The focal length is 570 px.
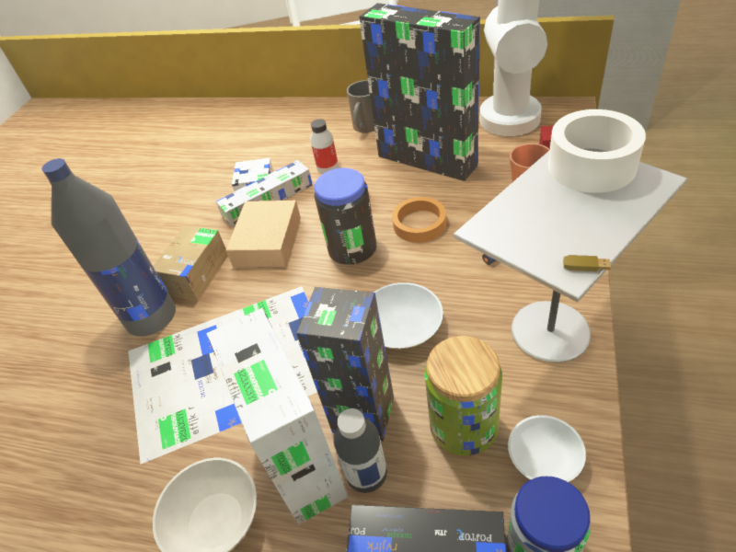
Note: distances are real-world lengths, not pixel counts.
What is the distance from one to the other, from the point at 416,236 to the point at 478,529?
0.511 metres

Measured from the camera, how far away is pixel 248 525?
0.656 metres

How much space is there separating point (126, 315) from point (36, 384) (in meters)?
0.179

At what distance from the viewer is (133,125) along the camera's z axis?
1419 millimetres

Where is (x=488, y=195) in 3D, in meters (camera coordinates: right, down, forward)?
(0.226, -0.150, 1.064)

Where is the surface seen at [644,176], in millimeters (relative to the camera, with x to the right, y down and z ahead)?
(330, -119, 679)

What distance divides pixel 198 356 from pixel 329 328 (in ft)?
1.207

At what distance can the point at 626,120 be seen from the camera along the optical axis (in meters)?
0.679

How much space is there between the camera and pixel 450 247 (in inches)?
38.69

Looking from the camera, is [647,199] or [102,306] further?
[102,306]

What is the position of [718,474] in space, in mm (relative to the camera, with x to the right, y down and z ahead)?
(822, 464, 1333)

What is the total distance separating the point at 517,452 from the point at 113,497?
1.730ft

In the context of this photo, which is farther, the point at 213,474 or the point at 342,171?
the point at 342,171

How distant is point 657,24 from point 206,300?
1.851 metres

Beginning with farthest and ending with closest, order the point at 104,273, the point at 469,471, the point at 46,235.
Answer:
the point at 46,235 → the point at 104,273 → the point at 469,471

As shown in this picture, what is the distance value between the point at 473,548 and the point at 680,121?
2.214m

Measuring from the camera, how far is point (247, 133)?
132.3cm

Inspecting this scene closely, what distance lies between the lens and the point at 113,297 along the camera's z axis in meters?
0.865

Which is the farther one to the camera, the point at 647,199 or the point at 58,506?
the point at 58,506

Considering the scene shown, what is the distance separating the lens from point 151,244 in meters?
1.094

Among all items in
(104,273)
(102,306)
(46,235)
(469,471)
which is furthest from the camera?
(46,235)

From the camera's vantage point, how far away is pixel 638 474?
4.453 feet

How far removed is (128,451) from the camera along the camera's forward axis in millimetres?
793
